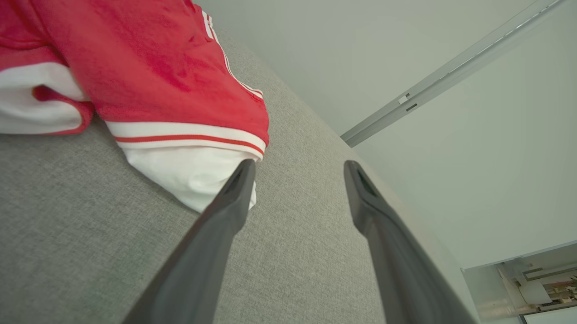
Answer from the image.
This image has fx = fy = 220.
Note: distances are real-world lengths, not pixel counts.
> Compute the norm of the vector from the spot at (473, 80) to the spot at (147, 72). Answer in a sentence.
It's about 79.7 cm.
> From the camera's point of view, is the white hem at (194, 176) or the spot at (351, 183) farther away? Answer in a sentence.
It would be the white hem at (194, 176).
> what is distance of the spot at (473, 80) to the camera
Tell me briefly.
Close to 60.5 cm.
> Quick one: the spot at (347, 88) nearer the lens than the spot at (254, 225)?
No.
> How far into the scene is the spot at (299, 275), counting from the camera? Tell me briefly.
Roughly 20.4 cm.
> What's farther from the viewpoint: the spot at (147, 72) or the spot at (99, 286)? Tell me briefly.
Farther: the spot at (147, 72)
